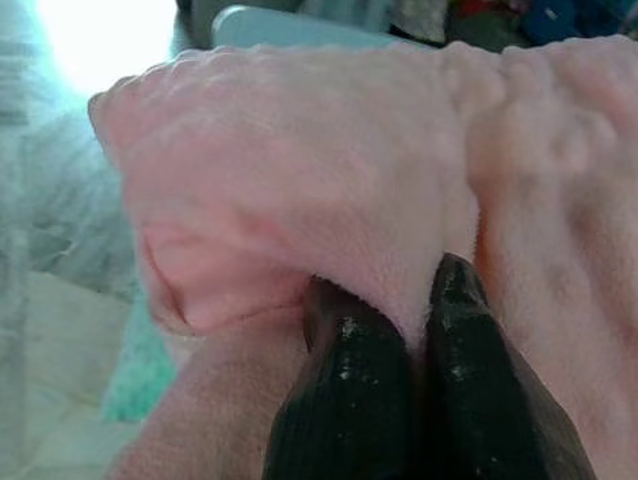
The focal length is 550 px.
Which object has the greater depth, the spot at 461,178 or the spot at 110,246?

the spot at 110,246

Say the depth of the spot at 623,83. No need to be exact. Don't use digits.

one hundred thirty-seven millimetres

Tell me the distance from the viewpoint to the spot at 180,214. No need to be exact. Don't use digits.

one hundred four millimetres

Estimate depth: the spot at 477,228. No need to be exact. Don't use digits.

one hundred ten millimetres

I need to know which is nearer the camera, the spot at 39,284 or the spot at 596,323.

the spot at 596,323

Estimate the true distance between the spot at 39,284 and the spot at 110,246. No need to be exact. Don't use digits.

one hundred fifty-five millimetres

